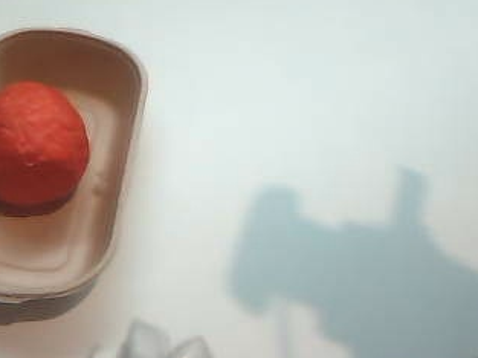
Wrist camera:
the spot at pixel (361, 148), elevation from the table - 0.0 centimeters.
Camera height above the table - 42.2 centimeters.
